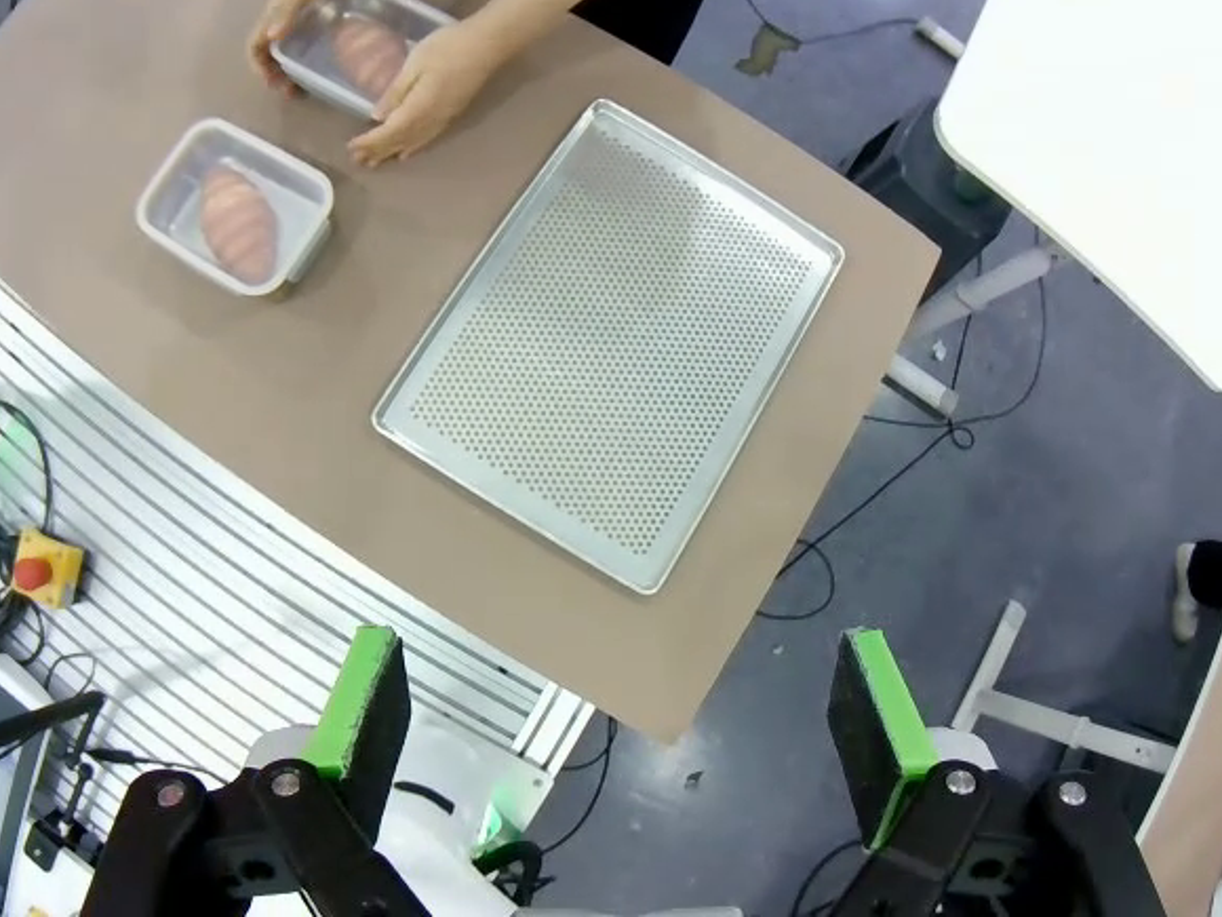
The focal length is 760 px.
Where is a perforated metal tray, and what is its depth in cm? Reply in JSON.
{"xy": [620, 340], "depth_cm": 72.2}
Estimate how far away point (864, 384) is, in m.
0.753
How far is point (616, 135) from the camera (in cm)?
74.9
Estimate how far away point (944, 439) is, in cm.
172.4
